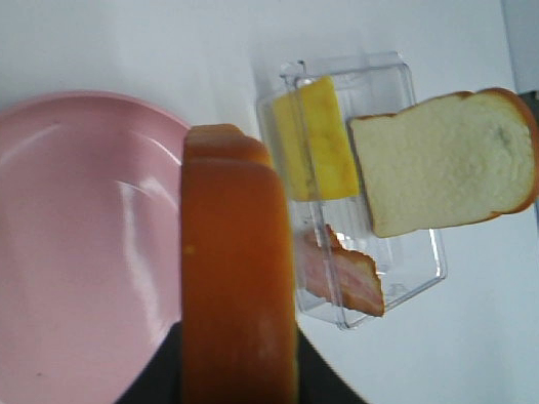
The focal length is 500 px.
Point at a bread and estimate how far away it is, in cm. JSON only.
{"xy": [455, 159], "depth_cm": 38.7}
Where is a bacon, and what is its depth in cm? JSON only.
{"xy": [356, 269], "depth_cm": 33.6}
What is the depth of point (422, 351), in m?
0.498
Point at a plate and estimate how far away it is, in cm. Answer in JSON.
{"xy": [41, 230], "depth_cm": 28.9}
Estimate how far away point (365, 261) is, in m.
0.327
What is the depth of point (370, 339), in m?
0.454
